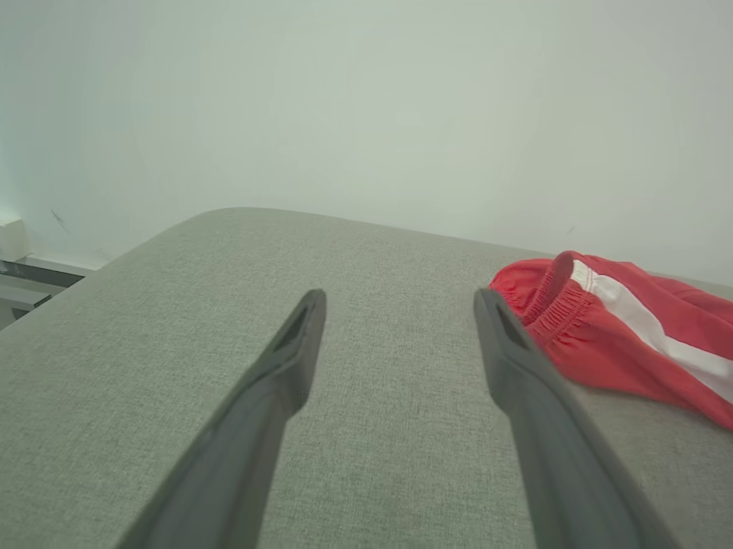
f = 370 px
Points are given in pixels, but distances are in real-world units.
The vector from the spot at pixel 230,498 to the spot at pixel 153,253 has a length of 41.4 cm.
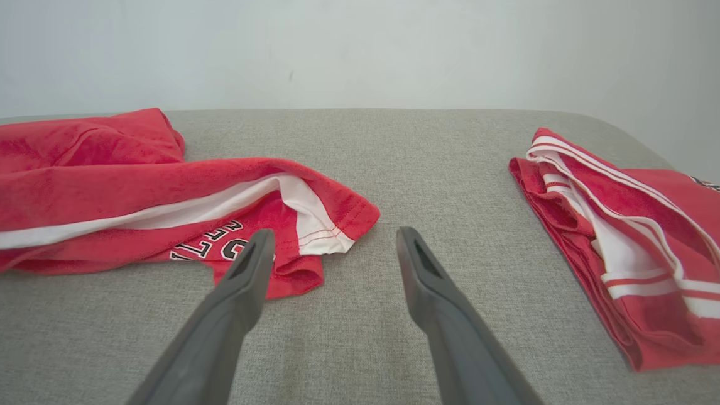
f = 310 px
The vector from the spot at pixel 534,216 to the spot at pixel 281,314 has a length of 20.4 cm.
